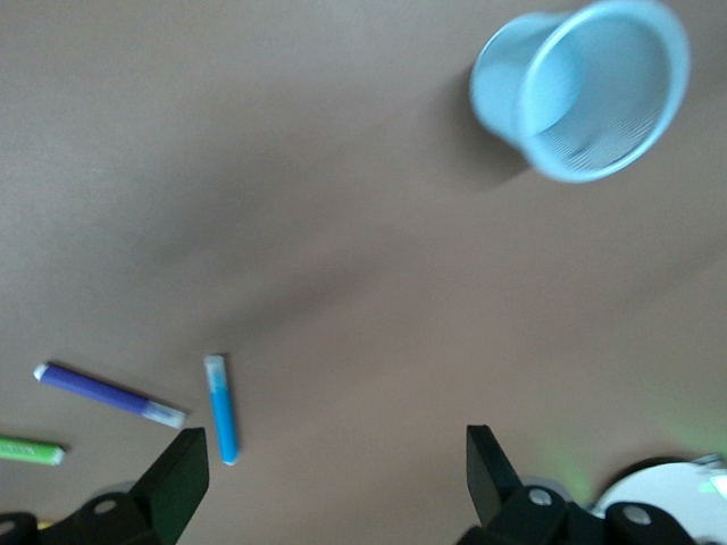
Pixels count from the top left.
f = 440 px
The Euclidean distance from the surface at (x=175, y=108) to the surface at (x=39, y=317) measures 22.0 cm.
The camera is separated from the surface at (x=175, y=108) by 30.4 cm.
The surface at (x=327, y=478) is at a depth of 49.4 cm.
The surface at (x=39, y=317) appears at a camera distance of 36.9 cm.
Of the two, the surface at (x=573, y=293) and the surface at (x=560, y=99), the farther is the surface at (x=573, y=293).
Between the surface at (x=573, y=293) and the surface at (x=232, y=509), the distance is 44.1 cm.
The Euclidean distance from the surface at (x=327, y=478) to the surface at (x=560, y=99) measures 43.9 cm.
